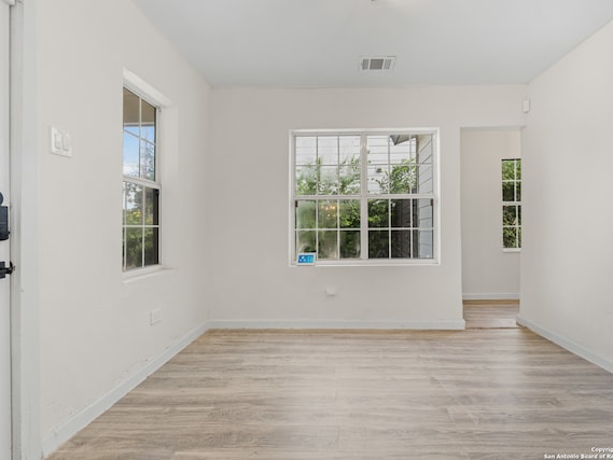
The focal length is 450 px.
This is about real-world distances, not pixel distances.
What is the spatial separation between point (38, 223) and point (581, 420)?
303cm

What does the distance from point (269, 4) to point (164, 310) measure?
2.48 meters

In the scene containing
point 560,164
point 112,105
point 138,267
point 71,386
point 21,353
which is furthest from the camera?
point 560,164

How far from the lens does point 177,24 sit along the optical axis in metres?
3.40

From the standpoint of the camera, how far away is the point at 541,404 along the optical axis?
9.14 feet

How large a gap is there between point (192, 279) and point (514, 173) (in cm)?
521

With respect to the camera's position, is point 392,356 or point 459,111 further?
point 459,111

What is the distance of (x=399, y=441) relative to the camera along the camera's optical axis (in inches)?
90.8

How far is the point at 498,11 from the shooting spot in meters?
3.29

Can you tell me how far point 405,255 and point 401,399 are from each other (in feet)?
8.14

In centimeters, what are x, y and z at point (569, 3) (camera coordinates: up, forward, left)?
(158, 320, -183)

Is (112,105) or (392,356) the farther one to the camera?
(392,356)

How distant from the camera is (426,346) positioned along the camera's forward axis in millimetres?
4203

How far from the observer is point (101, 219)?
266cm

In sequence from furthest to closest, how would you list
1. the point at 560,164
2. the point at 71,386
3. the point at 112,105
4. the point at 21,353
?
the point at 560,164 > the point at 112,105 > the point at 71,386 > the point at 21,353

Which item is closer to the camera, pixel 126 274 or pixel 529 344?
pixel 126 274

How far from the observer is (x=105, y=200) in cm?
270

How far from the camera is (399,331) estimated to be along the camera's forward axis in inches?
190

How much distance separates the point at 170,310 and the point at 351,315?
6.72 feet

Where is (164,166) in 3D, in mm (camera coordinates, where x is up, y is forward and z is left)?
(558, 3905, 1249)

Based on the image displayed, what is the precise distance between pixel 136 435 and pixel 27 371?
0.68 metres

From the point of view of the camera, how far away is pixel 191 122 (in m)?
4.27

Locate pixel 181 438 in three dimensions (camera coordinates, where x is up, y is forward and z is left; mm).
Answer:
(-1081, 2304, 647)
